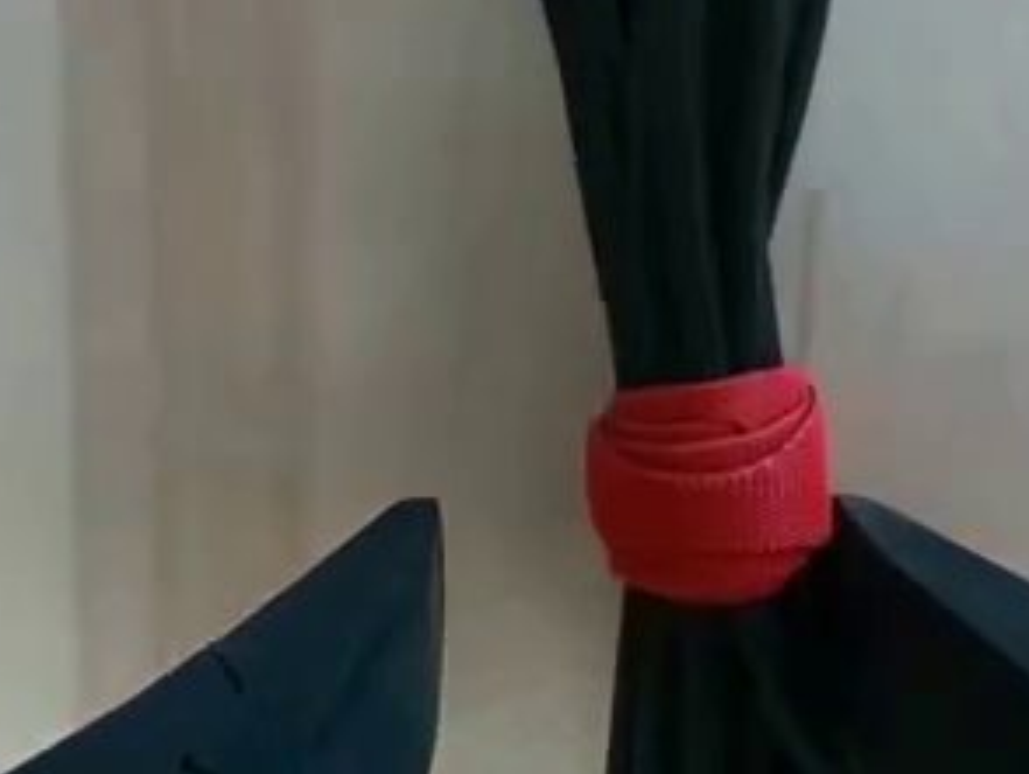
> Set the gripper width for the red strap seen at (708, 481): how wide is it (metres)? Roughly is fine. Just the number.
0.02
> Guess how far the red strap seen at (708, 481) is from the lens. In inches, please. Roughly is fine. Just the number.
4
